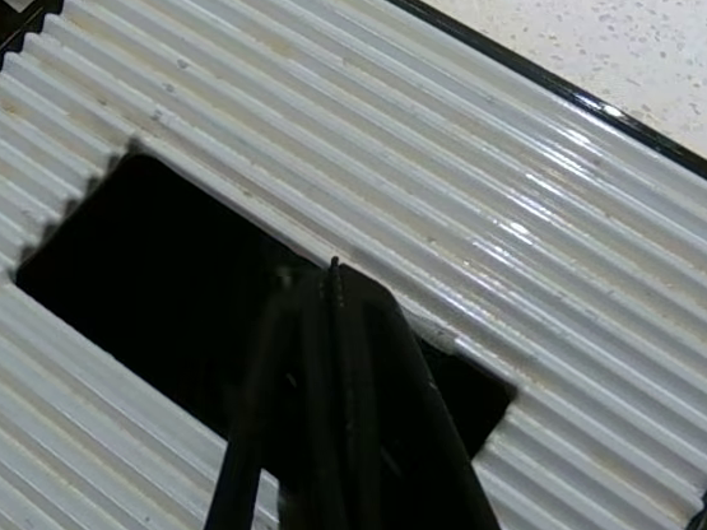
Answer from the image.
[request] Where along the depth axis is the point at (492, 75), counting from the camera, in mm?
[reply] The camera is 140 mm from the point at (492, 75).
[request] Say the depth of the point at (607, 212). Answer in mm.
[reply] Approximately 132 mm.
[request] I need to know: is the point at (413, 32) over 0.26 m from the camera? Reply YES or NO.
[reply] NO
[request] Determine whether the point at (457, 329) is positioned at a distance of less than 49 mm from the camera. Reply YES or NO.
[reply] NO
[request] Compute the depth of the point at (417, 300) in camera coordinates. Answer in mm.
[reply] Estimated at 125 mm.
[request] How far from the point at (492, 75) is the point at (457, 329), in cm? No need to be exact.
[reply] approx 4 cm
